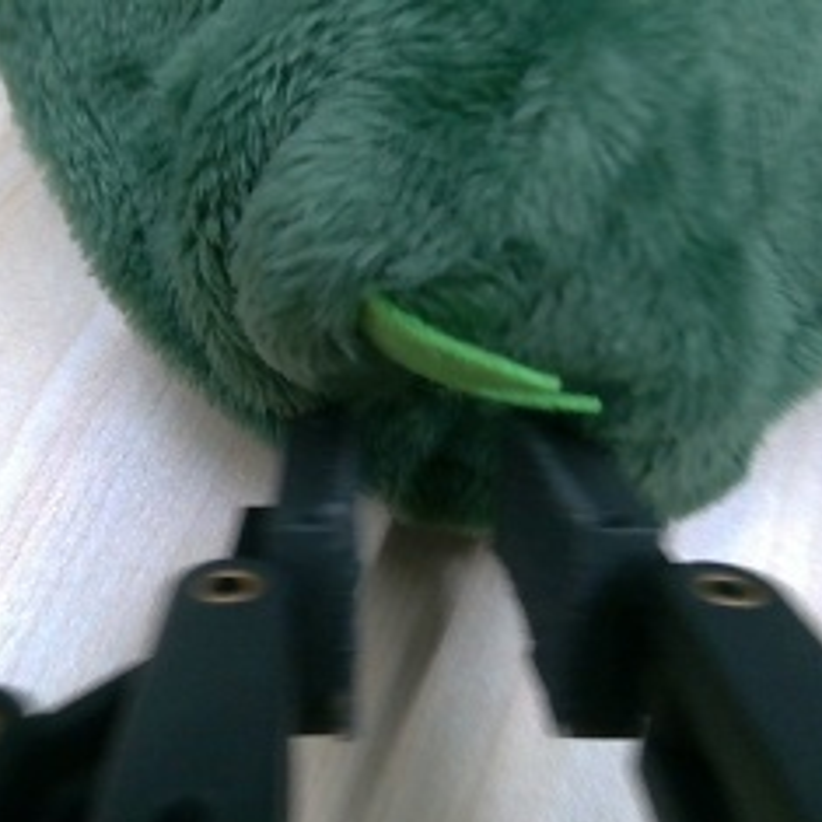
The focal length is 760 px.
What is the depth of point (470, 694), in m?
0.121
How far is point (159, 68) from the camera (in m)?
0.090
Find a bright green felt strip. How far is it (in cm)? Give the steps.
Position in the image: (463, 369)
Edges: (361, 319), (565, 411)
Span in pixels = sqrt((565 - 361)^2 + (411 - 319)^2) = 224 px
Real span: about 2.5 cm
Depth = focal length * real span / span in pixels = 760 * 2.5 / 224 = 8.5 cm
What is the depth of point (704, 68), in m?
0.093
